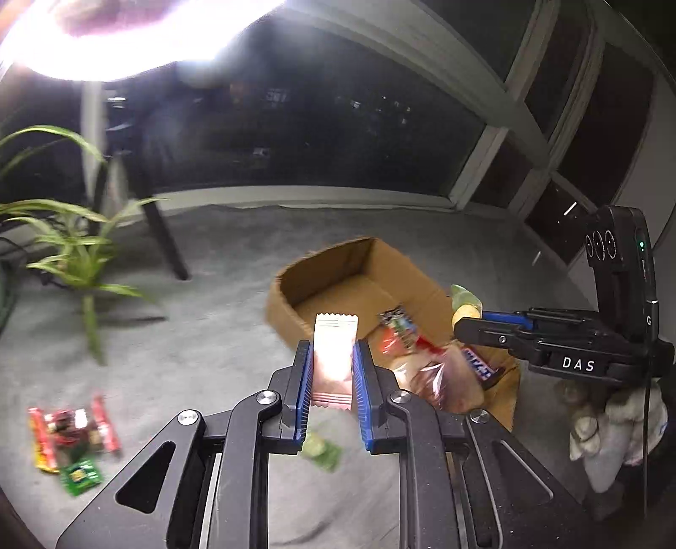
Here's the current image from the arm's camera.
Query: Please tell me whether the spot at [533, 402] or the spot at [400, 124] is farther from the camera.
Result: The spot at [400, 124]
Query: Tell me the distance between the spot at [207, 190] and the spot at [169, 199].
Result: 6.6 cm
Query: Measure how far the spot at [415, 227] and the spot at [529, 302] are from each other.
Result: 34.9 cm
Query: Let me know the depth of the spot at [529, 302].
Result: 50.7 cm
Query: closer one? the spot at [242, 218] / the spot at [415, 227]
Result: The spot at [242, 218]
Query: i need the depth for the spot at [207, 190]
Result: 36.5 cm
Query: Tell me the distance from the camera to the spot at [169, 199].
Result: 32.6 cm
